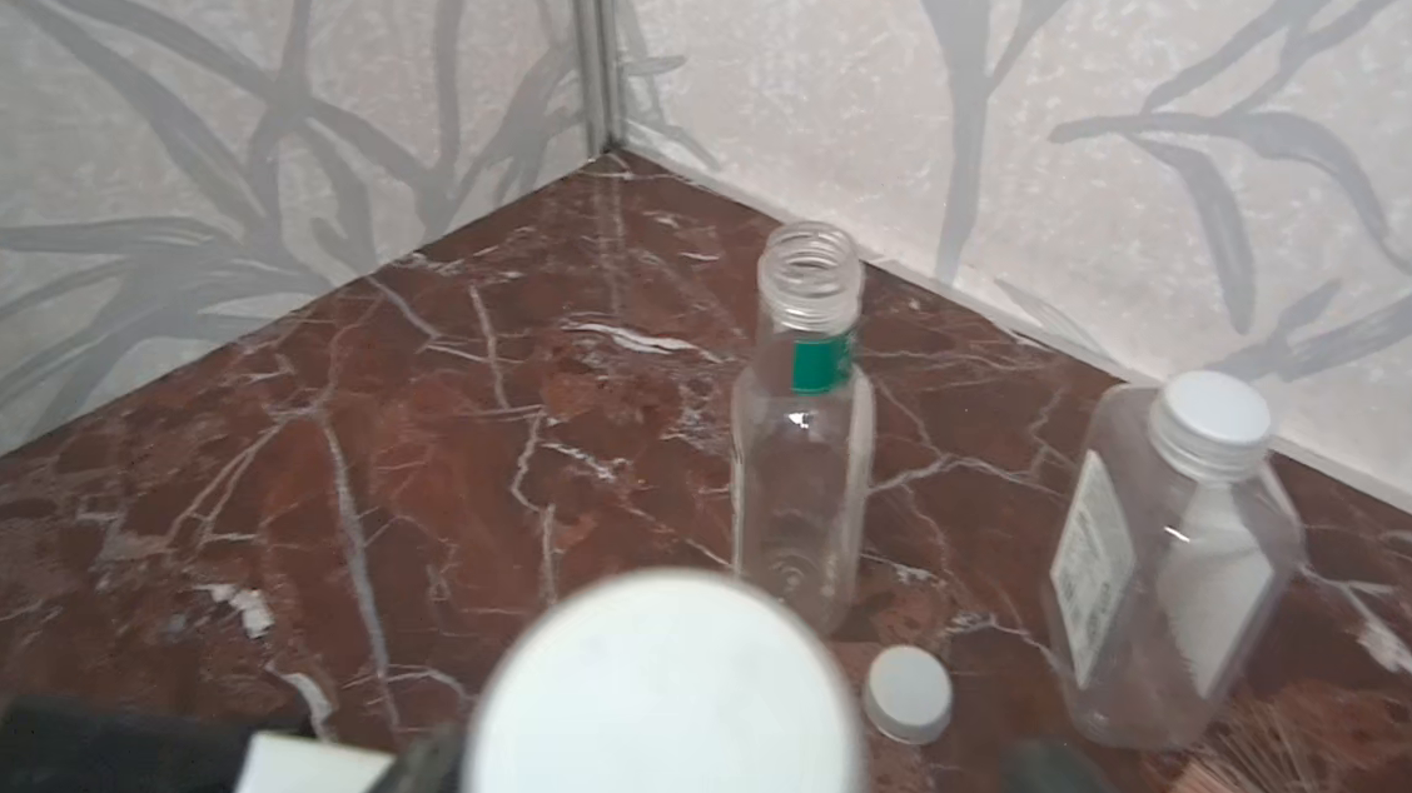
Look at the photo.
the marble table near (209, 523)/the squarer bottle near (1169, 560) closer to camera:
The squarer bottle
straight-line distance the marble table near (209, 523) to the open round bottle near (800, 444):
35.7 cm
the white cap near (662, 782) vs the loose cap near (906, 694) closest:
The white cap
